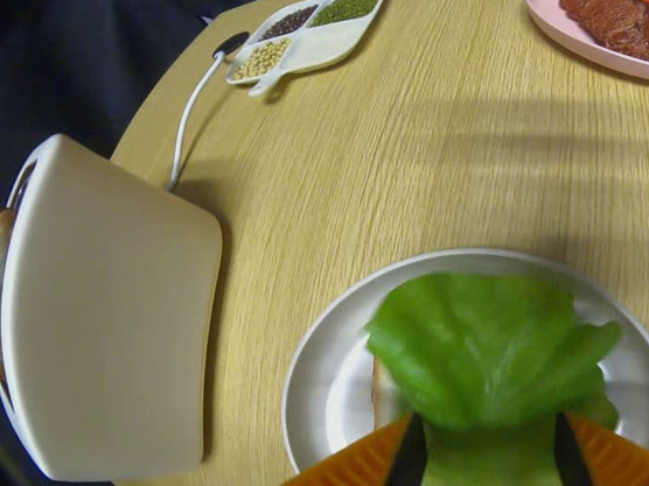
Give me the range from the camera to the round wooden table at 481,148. 22.7 cm.
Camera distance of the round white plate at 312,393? 20.4 cm.
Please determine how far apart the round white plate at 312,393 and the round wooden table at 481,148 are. 20.1 cm.
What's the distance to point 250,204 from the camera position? 30.2 cm.
